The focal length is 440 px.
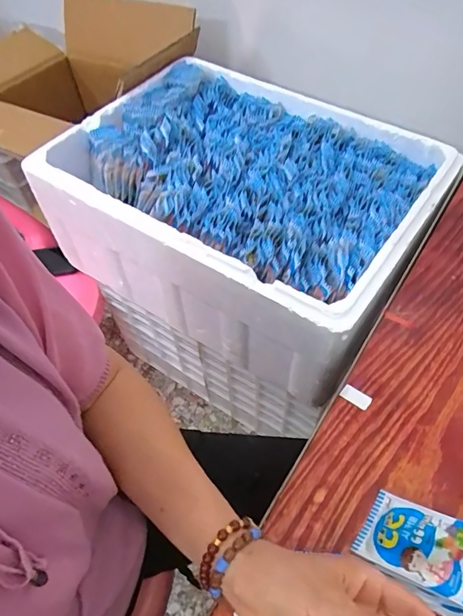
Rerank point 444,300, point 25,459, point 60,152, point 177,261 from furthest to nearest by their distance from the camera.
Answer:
point 60,152
point 177,261
point 444,300
point 25,459

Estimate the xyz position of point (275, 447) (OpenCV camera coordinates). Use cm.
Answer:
(6.4, 20.4, 61.7)

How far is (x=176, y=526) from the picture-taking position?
33.0 centimetres

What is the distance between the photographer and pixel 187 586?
0.887 metres

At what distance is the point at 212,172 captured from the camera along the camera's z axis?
74.4 cm

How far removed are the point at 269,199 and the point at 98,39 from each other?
2.408ft

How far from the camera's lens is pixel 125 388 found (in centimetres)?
37.7

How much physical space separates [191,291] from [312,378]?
21.5cm

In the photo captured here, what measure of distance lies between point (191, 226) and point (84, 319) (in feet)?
1.182

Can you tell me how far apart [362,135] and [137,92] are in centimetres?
40.8

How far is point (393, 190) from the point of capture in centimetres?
65.7

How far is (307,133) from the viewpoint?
77.4 centimetres

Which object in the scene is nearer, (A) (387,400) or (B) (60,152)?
(A) (387,400)

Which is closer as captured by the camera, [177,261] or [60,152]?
[177,261]

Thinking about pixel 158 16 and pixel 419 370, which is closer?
pixel 419 370

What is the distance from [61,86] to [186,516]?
1243 millimetres

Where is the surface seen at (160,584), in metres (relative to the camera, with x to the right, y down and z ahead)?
(-0.098, 0.381, 0.568)

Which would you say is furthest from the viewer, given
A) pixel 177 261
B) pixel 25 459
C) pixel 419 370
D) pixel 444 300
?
pixel 177 261

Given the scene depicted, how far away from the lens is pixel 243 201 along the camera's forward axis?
684mm

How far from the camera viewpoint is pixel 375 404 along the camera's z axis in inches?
18.19

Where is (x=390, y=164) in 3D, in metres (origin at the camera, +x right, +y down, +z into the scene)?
(0.256, -0.229, 0.722)

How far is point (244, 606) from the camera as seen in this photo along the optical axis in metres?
0.280

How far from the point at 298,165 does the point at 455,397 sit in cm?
43.2
